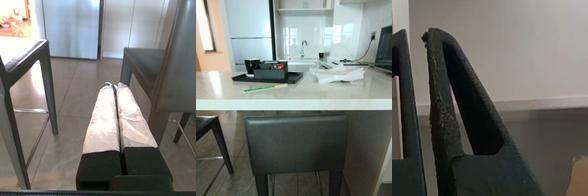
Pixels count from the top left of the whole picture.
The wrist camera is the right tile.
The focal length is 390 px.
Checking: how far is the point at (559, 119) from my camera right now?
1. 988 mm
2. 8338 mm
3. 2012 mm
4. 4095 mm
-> 1
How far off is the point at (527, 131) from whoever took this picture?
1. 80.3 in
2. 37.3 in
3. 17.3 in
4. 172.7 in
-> 2
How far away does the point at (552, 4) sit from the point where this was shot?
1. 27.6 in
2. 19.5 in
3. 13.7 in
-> 1
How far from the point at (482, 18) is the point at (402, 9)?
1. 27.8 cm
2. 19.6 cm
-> 1
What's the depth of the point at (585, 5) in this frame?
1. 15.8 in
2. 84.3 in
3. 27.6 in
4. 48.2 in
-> 3
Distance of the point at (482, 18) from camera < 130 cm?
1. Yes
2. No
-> 1
